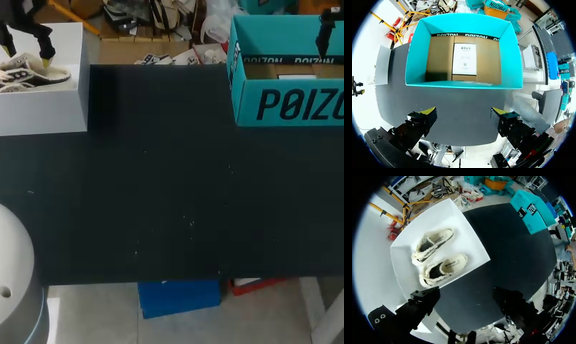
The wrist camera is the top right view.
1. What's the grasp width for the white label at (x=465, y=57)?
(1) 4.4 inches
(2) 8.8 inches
(1)
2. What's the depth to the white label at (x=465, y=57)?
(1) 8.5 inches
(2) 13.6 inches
(2)
